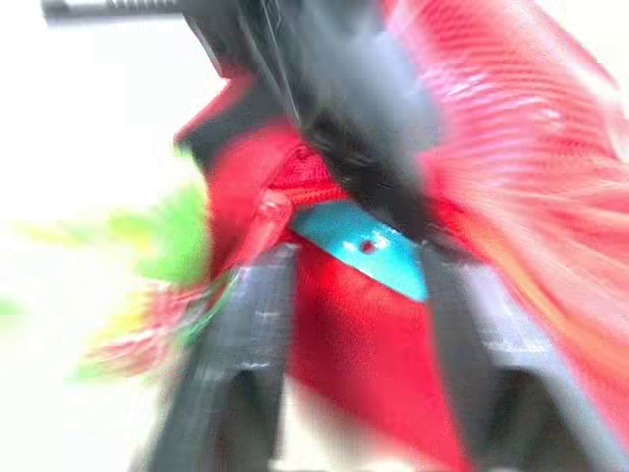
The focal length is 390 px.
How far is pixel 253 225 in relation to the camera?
0.334 feet

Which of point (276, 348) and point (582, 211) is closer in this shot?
point (276, 348)

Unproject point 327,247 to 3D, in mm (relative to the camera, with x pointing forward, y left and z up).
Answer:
(129, -5, -4)

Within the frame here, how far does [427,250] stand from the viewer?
90 millimetres

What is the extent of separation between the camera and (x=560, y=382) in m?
0.057

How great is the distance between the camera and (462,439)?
0.236 feet

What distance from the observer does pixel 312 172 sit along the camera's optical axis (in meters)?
0.105

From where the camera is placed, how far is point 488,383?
0.062 meters

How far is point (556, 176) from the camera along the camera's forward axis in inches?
4.57

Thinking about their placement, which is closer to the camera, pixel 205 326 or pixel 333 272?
pixel 205 326

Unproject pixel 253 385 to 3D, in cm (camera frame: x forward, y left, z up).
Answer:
(6.1, 1.0, -2.4)

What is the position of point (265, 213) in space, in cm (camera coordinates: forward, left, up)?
(10.4, 1.3, 0.6)

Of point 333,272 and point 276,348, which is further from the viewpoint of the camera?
point 333,272

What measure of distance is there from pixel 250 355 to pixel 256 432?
0.050 feet

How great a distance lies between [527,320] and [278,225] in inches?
2.51

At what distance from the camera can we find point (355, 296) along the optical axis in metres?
0.125

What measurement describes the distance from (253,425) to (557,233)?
100 millimetres

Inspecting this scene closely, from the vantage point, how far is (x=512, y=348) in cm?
6.1

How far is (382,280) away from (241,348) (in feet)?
0.237
